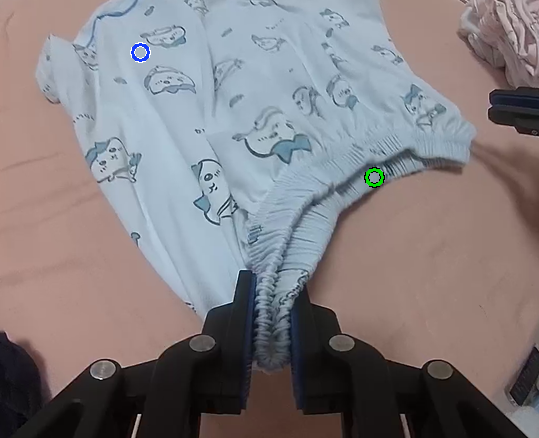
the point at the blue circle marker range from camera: 198 mm
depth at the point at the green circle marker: 194 mm
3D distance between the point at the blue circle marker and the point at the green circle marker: 186 mm
